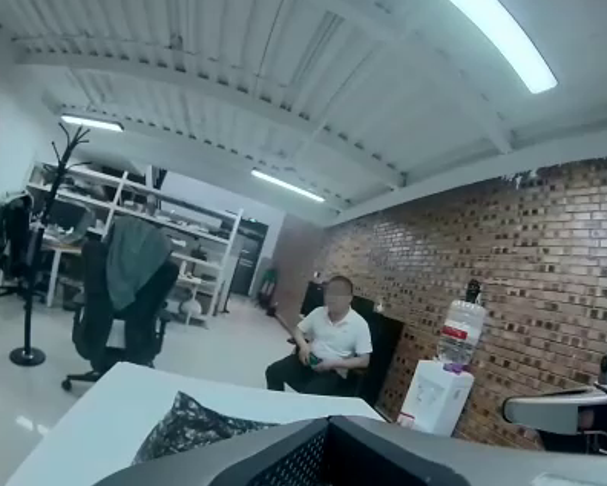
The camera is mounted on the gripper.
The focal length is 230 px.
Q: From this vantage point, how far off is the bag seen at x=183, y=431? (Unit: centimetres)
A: 29.7 cm
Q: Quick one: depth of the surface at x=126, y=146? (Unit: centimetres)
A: 370.2 cm
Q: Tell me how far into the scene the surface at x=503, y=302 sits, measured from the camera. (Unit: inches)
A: 47.2 in
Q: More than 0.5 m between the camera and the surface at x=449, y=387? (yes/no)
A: yes
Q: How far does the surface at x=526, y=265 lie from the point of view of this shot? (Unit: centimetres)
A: 114.4 cm
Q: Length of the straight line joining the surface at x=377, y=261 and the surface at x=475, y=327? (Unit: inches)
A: 64.5 in
